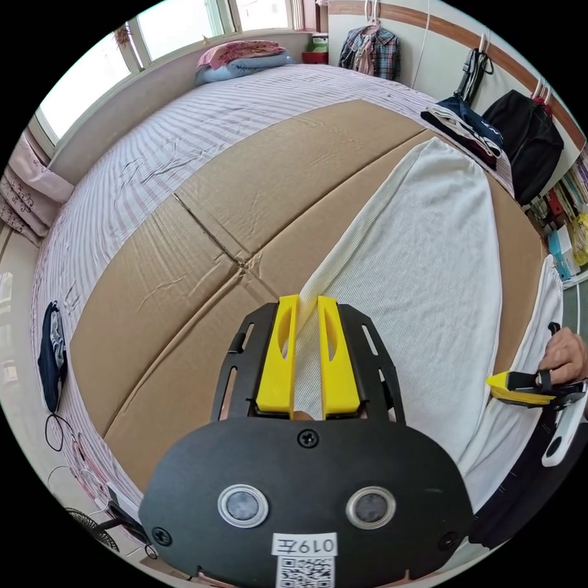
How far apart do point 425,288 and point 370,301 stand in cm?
9.8

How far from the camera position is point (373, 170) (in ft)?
1.01

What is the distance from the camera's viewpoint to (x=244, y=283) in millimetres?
263

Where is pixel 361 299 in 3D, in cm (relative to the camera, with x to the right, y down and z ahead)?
(9.2, 0.8, 23.7)

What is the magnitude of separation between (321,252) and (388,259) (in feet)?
0.34

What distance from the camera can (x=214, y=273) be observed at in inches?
10.69

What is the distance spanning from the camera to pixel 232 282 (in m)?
0.27

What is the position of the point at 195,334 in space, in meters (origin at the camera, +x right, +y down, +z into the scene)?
(-0.149, 0.059, 0.249)

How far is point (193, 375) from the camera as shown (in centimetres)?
23.2

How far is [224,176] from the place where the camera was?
334mm

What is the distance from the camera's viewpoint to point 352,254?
25.4cm

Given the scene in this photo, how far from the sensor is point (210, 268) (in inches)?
10.81

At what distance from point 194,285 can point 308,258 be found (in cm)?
18.7

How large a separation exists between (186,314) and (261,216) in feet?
0.66

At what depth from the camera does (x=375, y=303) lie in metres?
0.23

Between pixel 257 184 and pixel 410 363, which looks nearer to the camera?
pixel 410 363

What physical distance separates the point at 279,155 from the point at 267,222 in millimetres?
194

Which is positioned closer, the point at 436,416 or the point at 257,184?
the point at 436,416

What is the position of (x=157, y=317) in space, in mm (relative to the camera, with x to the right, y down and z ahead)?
(-237, 40, 262)

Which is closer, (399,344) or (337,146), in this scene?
(399,344)

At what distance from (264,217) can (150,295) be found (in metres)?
0.25
